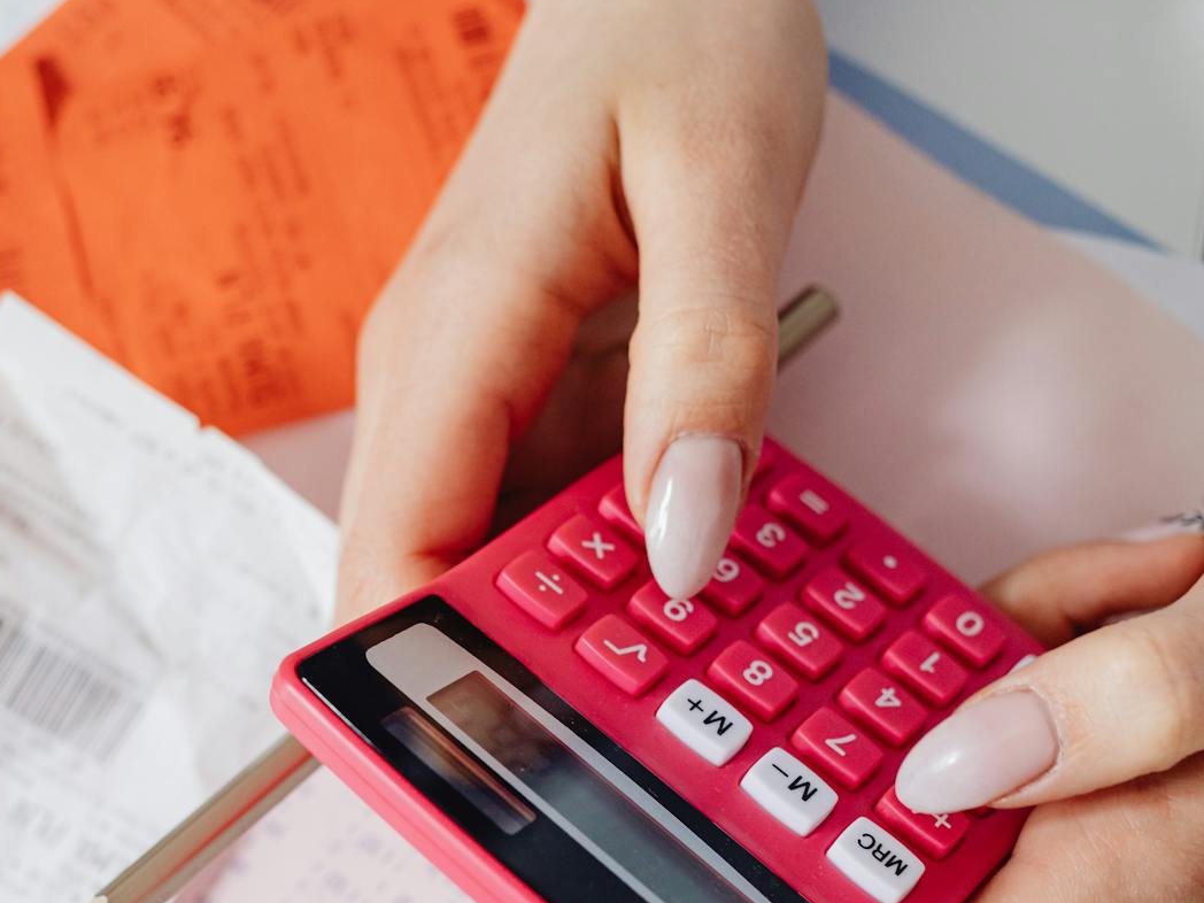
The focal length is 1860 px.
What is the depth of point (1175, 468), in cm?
30.1
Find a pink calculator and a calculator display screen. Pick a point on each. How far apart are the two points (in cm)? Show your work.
Pink calculator: pixel (678, 761), depth ≈ 23.0 cm
Calculator display screen: pixel (588, 828), depth ≈ 21.8 cm
Difference in the image plane ≈ 1.5 cm
Depth difference = 23.0 − 21.8 = 1.2 cm
Total distance = √(difference in the image plane² + depth difference²) = √(1.5² + 1.2²) = 1.9 cm
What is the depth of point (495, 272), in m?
0.274
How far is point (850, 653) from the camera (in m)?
0.250
